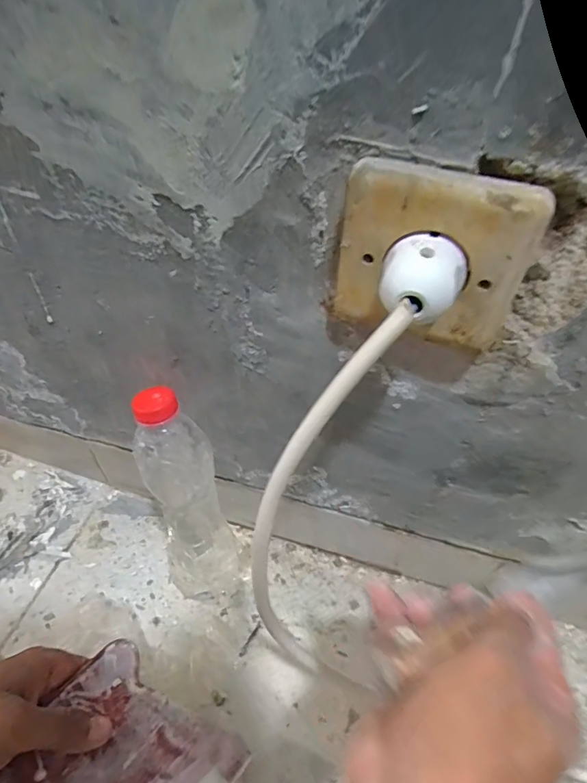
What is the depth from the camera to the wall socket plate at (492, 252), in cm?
20.9
